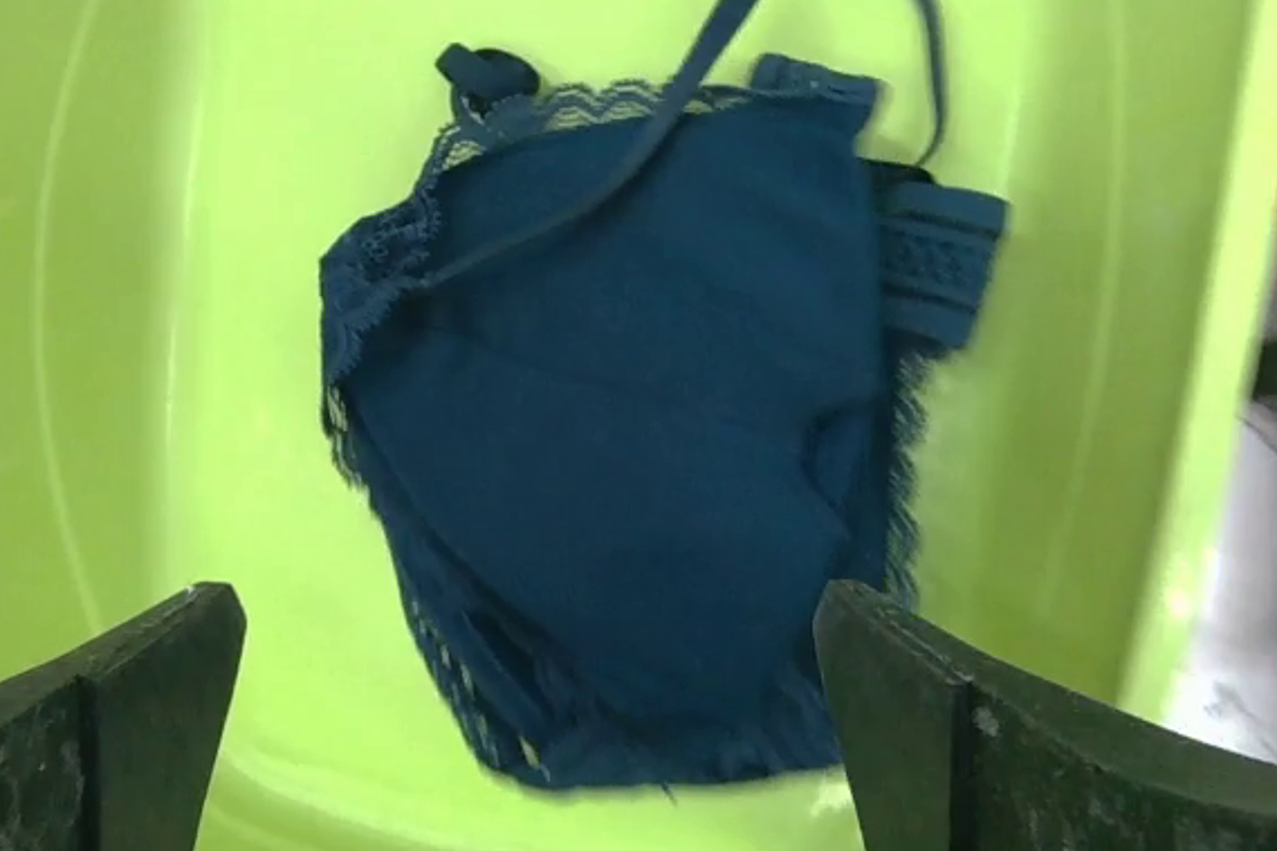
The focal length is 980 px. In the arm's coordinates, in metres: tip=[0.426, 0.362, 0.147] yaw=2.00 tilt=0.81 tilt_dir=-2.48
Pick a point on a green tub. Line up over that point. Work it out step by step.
Green tub: at (164, 99)
Going straight down, the gripper lands at: (598, 542)
Error right in the image ≈ -0.133 m
Error up in the image ≈ 0.116 m
Image right, in the arm's axes = (cos(yaw), sin(yaw)) = (cos(2.00), sin(2.00)) = (-0.416, 0.909)
Image up, in the arm's axes = (-sin(yaw), cos(yaw)) = (-0.909, -0.416)
Move = error right × image right + error up × image up = -0.133 × (-0.416, 0.909) + 0.116 × (-0.909, -0.416) = (-0.050, -0.169) m
Goal = tip + move = (0.426, 0.362) + (-0.050, -0.169) = (0.376, 0.193) m
Distance to move = √((-0.050)² + (-0.169)²) = 0.176 m
Lined up already (within 0.02 m)? 0.176 ≥ 0.02, so no
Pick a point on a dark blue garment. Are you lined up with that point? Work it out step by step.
Dark blue garment: at (634, 313)
Going straight down, the gripper lands at: (598, 542)
Error right in the image ≈ 0.006 m
Error up in the image ≈ 0.049 m
Image right, in the arm's axes = (cos(yaw), sin(yaw)) = (cos(2.00), sin(2.00)) = (-0.416, 0.909)
Image up, in the arm's axes = (-sin(yaw), cos(yaw)) = (-0.909, -0.416)
Move = error right × image right + error up × image up = 0.006 × (-0.416, 0.909) + 0.049 × (-0.909, -0.416) = (-0.047, -0.015) m
Goal = tip + move = (0.426, 0.362) + (-0.047, -0.015) = (0.379, 0.347) m
Distance to move = √((-0.047)² + (-0.015)²) = 0.049 m
Lined up (within 0.02 m)? 0.049 ≥ 0.02, so no
